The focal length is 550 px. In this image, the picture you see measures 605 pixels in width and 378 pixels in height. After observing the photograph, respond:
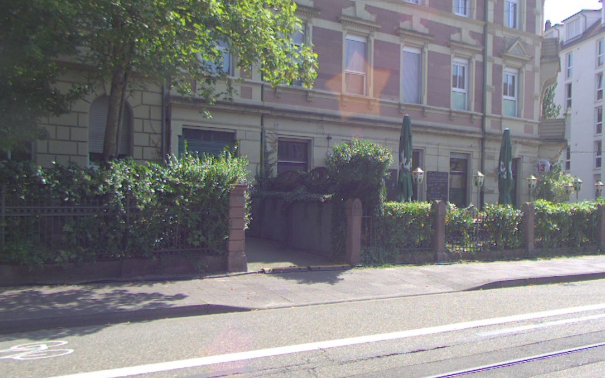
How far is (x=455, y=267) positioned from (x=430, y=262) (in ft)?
2.52

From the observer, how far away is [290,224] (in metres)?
14.6

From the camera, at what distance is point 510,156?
24.2m

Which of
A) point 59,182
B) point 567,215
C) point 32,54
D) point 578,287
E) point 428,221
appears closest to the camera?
point 32,54

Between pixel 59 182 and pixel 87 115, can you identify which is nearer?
pixel 59 182

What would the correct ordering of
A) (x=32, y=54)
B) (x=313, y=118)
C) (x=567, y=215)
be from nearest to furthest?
1. (x=32, y=54)
2. (x=567, y=215)
3. (x=313, y=118)

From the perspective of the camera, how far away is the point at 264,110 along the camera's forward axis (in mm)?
17811

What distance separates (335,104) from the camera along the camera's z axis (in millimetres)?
19358

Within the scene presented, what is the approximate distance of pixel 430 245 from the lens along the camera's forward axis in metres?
13.7

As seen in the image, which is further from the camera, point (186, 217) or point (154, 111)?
point (154, 111)

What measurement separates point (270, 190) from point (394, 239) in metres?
4.24

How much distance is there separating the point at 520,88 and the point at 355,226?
49.8 ft

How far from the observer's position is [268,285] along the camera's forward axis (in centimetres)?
962

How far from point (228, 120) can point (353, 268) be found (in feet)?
24.5

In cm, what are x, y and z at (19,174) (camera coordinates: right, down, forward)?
(-474, -23, 936)

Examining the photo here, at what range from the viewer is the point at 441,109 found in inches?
861

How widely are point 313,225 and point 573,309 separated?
6730mm

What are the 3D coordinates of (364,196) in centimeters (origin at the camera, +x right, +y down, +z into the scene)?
(146, 17, 1290)

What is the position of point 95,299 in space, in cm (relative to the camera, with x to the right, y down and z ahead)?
(-292, 150, 778)

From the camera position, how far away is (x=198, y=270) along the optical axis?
1048 cm

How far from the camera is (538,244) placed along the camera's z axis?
1584cm

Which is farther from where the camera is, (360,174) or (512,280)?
(360,174)

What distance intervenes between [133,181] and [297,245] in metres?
5.31
